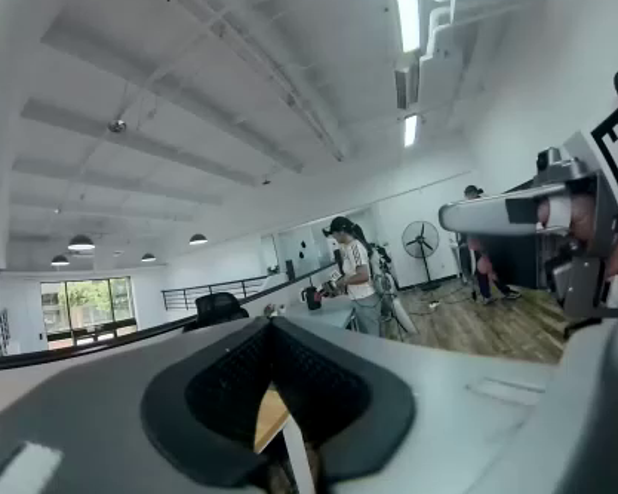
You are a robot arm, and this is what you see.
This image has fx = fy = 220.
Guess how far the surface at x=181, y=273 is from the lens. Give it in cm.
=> The depth is 663.1 centimeters.
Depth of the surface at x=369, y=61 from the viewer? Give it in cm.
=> The camera is 241.9 centimeters from the surface at x=369, y=61.
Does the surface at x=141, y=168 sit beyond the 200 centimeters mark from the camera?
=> Yes.
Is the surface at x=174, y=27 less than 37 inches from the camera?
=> No.
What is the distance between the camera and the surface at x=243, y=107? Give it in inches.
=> Around 116.0 inches.
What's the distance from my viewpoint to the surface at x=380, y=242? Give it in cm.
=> 543.3 centimeters from the camera.
